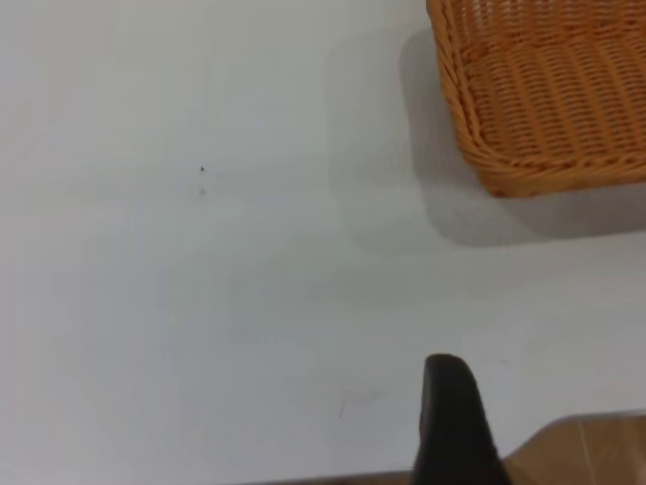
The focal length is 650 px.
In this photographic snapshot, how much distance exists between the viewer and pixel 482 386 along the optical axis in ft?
1.375

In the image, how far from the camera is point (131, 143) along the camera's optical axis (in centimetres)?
51.3

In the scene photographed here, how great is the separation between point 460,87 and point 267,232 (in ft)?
0.550

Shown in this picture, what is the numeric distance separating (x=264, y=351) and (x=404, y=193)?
15.5 centimetres

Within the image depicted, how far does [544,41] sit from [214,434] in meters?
0.384

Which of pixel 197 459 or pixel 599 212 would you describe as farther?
pixel 599 212

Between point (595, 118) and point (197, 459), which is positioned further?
point (595, 118)

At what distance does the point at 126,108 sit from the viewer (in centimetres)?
52.8

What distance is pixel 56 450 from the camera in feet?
1.366

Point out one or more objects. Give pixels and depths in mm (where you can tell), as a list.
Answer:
- floor (592, 459)
- basket (555, 95): 495 mm

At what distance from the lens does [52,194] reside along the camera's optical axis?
497 mm

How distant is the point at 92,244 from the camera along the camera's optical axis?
18.81 inches

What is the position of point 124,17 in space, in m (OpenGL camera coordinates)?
(-0.169, 0.192, -0.567)

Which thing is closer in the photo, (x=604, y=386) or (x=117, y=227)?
(x=604, y=386)

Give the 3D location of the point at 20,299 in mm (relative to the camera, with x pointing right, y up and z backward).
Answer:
(-211, -40, -462)

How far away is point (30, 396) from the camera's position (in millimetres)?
432

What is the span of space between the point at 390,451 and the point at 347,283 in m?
0.115

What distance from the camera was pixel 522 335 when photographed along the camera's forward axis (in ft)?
1.419
